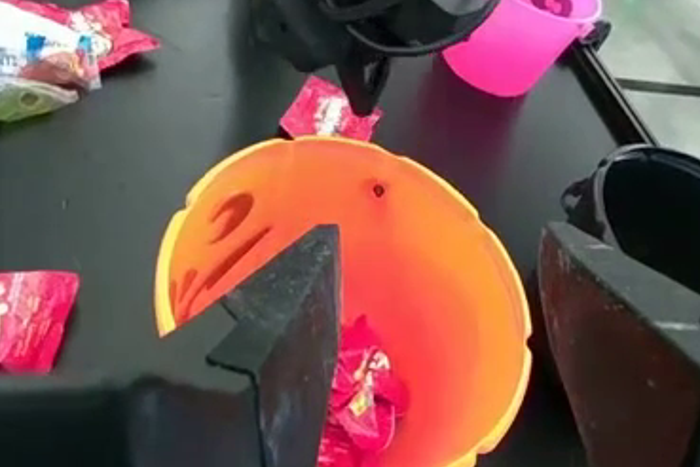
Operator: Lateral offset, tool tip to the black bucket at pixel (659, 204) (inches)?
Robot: Should be 7.9 inches to the right.
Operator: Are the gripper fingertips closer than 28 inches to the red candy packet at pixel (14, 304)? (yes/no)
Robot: yes
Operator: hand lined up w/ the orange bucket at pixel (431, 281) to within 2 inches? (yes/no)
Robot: no
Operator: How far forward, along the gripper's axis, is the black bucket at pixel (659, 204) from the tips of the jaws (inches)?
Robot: Close to 13.3 inches.
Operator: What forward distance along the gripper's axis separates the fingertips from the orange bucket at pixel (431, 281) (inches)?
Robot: 8.6 inches from the fingertips.
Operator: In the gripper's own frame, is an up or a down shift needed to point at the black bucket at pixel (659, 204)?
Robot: For pointing at the black bucket at pixel (659, 204), the required vertical shift in the gripper's own frame is down.
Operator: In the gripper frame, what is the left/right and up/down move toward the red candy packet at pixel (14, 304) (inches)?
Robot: The gripper should go 8.3 inches to the left and 5.4 inches down.
